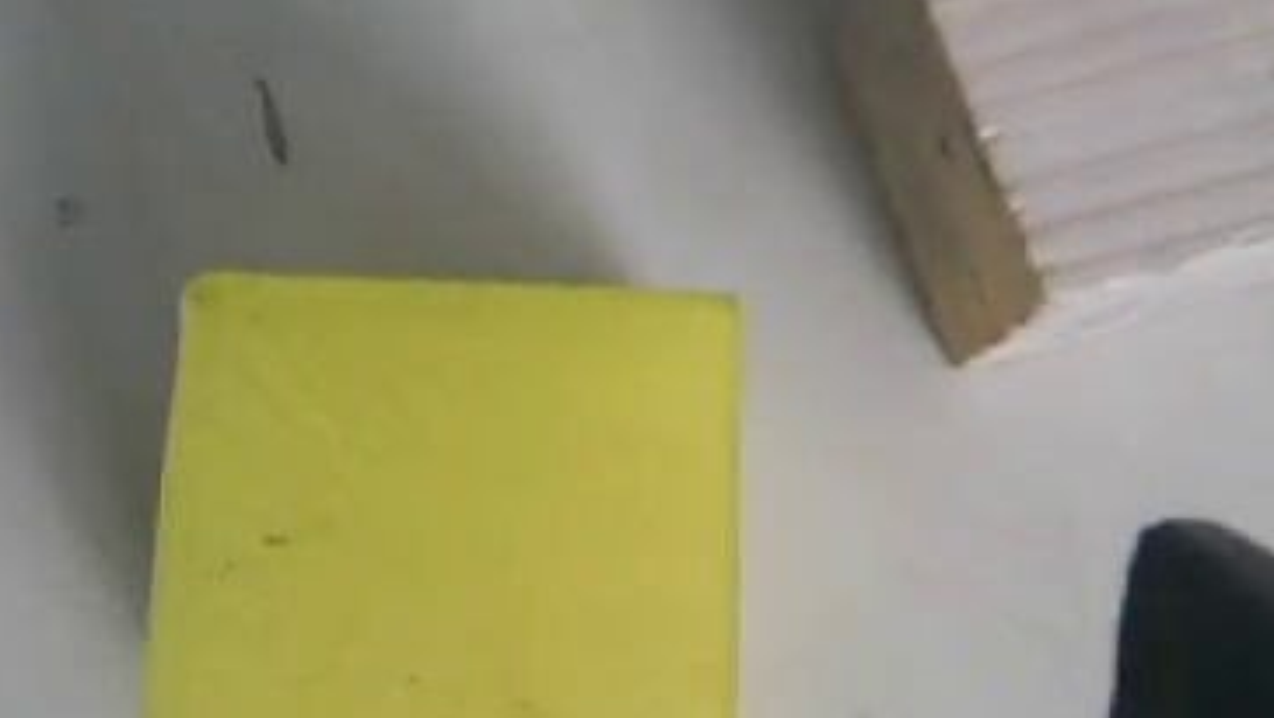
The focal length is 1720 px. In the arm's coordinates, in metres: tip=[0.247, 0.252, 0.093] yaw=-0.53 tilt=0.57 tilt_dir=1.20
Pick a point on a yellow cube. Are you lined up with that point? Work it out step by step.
Yellow cube: at (446, 649)
Spot straight below the gripper: (519, 623)
Gap right in the picture: about -0.007 m
Gap up in the picture: about -0.003 m
Picture right, in the arm's axes = (cos(yaw), sin(yaw)) = (cos(-0.53), sin(-0.53)) = (0.863, -0.506)
Picture up, in the arm's axes = (-sin(yaw), cos(yaw)) = (0.506, 0.863)
Move = gap right * picture right + gap up * picture up = -0.007 * (0.863, -0.506) + (-0.003) * (0.506, 0.863) = (-0.008, 0.001) m
Target = tip + move = (0.247, 0.252) + (-0.008, 0.001) = (0.239, 0.253) m
Distance to move = sqrt((-0.008)^2 + 0.001^2) = 0.008 m
Lined up (within 0.02 m)? 0.008 < 0.02, so yes
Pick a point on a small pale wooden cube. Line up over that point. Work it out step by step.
Small pale wooden cube: at (1139, 75)
Spot straight below the gripper: (519, 623)
Gap right in the picture: about 0.070 m
Gap up in the picture: about 0.061 m
Picture right, in the arm's axes = (cos(yaw), sin(yaw)) = (cos(-0.53), sin(-0.53)) = (0.863, -0.506)
Picture up, in the arm's axes = (-sin(yaw), cos(yaw)) = (0.506, 0.863)
Move = gap right * picture right + gap up * picture up = 0.070 * (0.863, -0.506) + 0.061 * (0.506, 0.863) = (0.091, 0.017) m
Target = tip + move = (0.247, 0.252) + (0.091, 0.017) = (0.338, 0.269) m
Distance to move = sqrt(0.091^2 + 0.017^2) = 0.093 m
Lined up before moving (within 0.02 m)? 0.093 >= 0.02, so no
